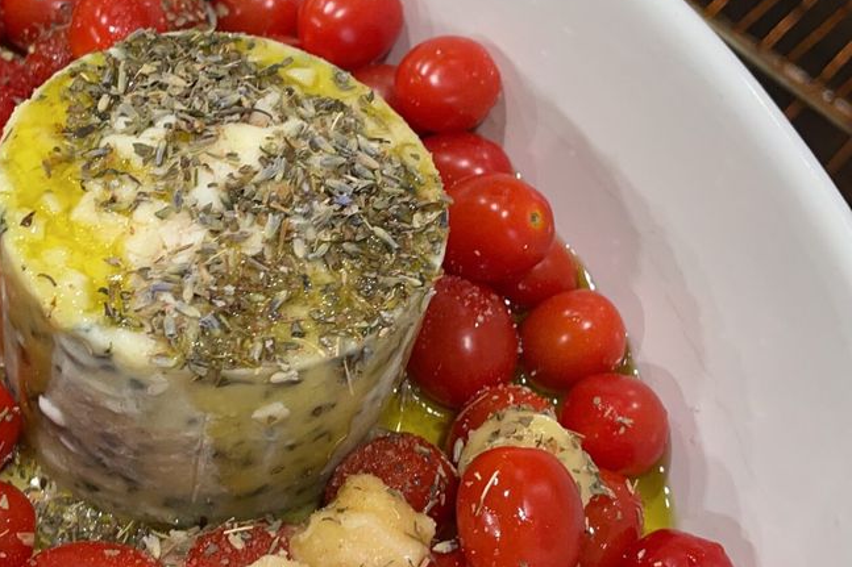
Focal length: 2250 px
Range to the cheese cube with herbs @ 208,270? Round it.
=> 38 centimetres
